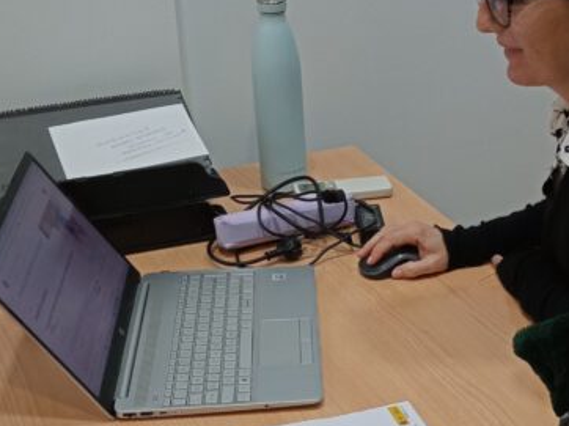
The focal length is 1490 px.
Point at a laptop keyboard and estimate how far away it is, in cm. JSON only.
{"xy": [212, 340], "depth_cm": 167.3}
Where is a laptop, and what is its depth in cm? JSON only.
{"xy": [150, 313], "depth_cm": 173.0}
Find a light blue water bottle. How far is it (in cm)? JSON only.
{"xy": [277, 95], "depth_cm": 201.2}
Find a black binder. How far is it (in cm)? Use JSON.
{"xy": [107, 192], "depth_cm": 185.3}
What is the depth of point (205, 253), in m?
1.90
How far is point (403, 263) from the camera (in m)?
1.85
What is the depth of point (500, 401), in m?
1.58
